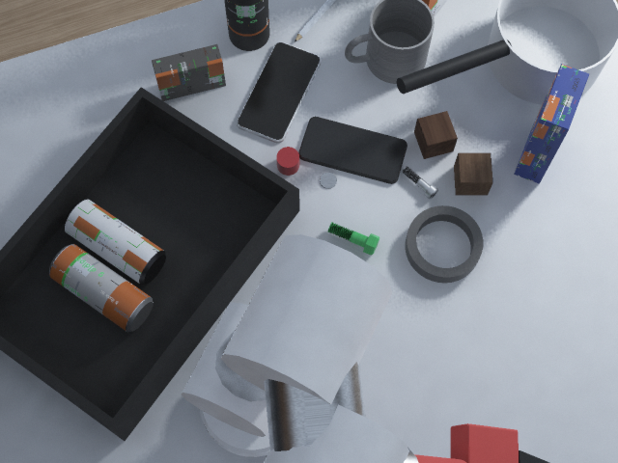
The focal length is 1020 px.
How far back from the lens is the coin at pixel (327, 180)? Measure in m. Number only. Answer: 1.40
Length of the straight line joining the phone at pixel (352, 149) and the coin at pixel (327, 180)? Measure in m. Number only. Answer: 0.06
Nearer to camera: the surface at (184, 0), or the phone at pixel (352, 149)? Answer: phone at pixel (352, 149)
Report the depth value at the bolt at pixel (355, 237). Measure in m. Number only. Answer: 1.35
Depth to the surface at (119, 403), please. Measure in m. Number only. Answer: 1.29
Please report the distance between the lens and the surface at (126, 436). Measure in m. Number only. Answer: 1.27
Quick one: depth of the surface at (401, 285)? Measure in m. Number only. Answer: 1.35
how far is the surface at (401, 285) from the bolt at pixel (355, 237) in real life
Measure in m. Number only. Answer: 0.09
